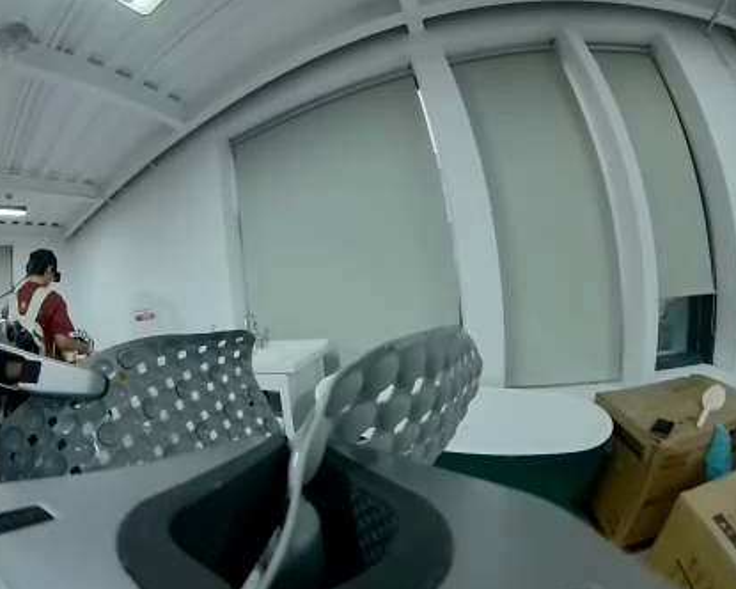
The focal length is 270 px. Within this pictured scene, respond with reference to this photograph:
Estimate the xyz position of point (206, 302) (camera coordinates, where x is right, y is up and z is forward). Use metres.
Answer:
(-1.297, -0.058, 1.902)

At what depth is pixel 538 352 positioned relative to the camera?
4.931 ft

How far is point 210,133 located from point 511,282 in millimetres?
2523

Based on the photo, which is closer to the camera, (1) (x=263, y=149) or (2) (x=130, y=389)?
(2) (x=130, y=389)

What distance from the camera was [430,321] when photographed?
1.645 m

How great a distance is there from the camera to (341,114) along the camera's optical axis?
1714 millimetres

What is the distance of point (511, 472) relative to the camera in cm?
78.5

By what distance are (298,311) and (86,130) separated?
8.468ft

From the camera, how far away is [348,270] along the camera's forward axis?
1756 millimetres

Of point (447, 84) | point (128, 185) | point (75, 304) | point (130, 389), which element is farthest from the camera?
point (75, 304)

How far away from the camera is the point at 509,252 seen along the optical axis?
1.525m

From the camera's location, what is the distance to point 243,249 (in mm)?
1957

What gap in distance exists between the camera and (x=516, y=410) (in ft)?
4.203

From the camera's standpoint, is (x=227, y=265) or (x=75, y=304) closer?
(x=227, y=265)

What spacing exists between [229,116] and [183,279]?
1467mm

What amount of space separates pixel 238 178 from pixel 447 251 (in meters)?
1.707

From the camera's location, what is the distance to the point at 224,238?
1832 millimetres

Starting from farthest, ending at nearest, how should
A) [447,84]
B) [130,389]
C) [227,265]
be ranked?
[227,265] → [447,84] → [130,389]

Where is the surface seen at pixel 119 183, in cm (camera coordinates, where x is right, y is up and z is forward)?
(-265.2, 130.5, 203.7)

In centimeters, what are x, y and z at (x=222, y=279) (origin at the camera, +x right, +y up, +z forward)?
(-110.8, 12.6, 184.9)

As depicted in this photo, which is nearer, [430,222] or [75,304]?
[430,222]

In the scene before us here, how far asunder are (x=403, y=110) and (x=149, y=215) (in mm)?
2503

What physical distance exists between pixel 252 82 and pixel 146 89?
33.07 inches
